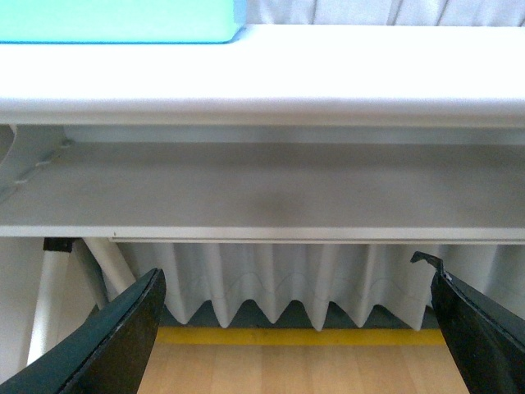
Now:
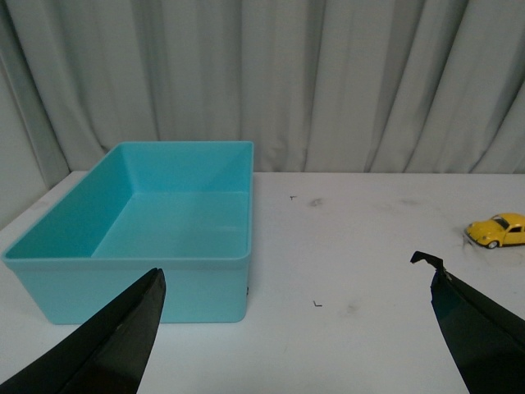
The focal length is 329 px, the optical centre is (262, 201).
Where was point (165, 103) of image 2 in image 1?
hidden
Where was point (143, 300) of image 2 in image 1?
on the gripper
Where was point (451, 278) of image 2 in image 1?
on the gripper
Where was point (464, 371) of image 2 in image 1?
on the gripper
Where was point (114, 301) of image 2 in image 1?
on the gripper
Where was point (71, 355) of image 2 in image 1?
on the gripper
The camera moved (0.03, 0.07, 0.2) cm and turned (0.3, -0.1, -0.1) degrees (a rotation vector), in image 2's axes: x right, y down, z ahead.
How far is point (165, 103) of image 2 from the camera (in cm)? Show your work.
Match in image 1: hidden, so can't triangulate
Depth ~ 61.6 cm
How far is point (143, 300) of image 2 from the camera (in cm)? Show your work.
Match in image 1: it moves with the camera, so can't triangulate
Depth ~ 8.4 cm
